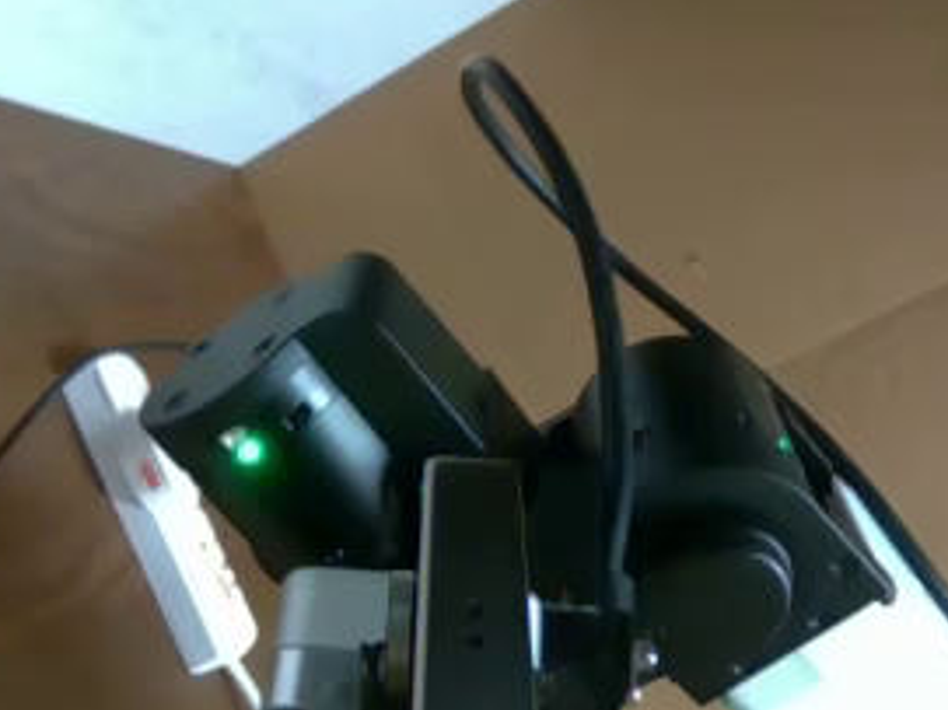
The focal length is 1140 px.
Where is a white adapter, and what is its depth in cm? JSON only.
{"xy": [145, 484], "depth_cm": 69.9}
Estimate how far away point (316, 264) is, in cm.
113.1
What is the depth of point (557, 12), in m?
1.044
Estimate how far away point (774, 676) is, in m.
0.265
